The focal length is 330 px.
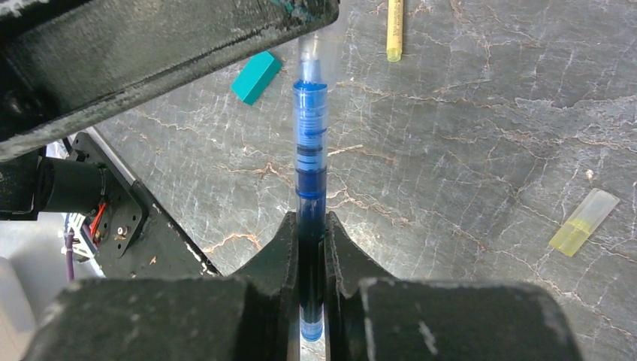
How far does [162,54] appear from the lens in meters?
0.074

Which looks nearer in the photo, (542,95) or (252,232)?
(542,95)

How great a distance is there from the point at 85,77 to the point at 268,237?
221 millimetres

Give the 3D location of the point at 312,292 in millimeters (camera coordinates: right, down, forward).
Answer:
(-1, 32, 93)

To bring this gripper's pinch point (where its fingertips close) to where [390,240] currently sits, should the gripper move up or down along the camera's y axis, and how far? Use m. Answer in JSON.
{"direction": "down", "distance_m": 0.025}

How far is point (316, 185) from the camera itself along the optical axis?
0.097 metres

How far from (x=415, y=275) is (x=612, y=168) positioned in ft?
0.419

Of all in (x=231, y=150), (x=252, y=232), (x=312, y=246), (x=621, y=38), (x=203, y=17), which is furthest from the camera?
(x=231, y=150)

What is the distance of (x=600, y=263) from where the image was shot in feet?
0.576

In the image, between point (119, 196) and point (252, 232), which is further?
point (119, 196)

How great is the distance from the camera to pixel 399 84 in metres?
0.243

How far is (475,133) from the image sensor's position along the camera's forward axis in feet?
0.702

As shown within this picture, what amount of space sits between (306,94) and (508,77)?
0.184 metres

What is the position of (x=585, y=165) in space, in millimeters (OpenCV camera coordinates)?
(154, -9, 184)

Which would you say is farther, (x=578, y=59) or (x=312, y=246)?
(x=578, y=59)

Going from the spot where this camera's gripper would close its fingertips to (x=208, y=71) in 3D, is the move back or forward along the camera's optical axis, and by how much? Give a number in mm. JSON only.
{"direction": "back", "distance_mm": 73}

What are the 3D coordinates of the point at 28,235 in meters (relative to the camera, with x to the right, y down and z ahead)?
(-0.439, 0.083, 0.491)

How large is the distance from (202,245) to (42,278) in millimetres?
312

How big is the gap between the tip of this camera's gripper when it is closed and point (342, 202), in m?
0.106

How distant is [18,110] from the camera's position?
0.239 feet

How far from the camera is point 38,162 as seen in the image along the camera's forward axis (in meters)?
0.337

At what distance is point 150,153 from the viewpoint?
379 millimetres

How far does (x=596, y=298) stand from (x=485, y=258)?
0.182ft

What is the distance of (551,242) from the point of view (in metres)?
0.181

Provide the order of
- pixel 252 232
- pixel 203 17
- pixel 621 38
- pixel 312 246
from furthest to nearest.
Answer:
pixel 252 232 → pixel 621 38 → pixel 312 246 → pixel 203 17

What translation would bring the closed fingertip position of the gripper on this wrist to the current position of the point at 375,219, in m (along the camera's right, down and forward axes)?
(0.045, 0.012, 0.090)

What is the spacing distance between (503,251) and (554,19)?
0.148 m
